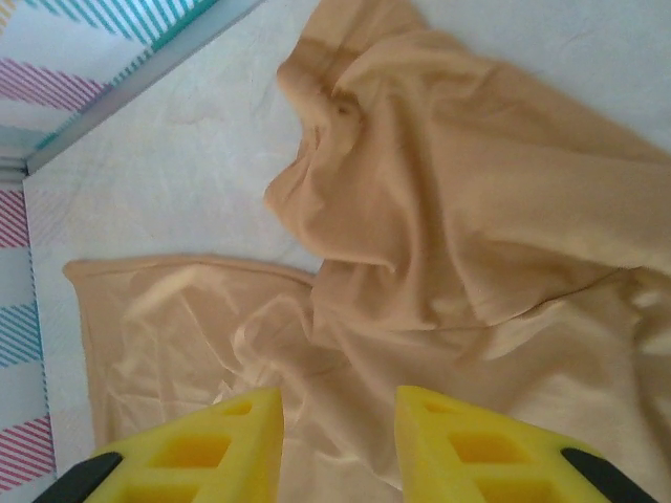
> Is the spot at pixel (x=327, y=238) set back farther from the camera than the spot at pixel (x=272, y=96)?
no
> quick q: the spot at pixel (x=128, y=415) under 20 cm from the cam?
no
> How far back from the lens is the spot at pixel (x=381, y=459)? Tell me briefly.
About 19.7 cm from the camera.
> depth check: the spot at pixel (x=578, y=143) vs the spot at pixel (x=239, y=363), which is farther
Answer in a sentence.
The spot at pixel (x=239, y=363) is deeper.
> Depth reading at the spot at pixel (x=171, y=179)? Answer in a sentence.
The depth is 30.7 cm.
